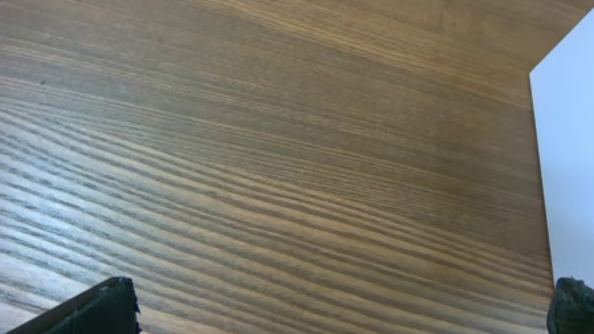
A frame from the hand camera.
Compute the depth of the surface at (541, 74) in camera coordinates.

32.1 cm

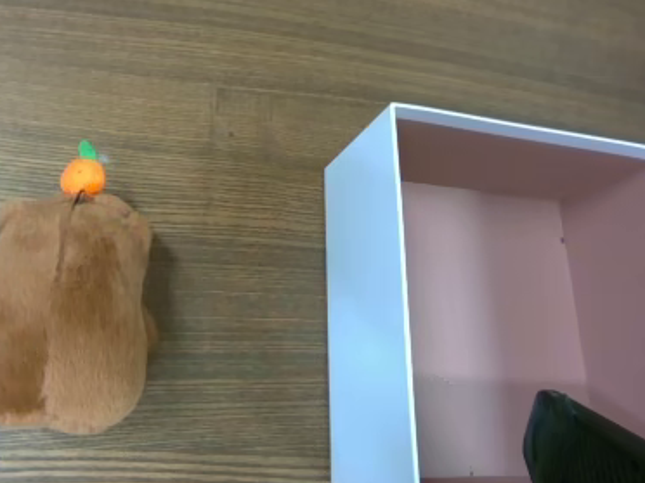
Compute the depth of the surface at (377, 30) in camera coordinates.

42.0 cm

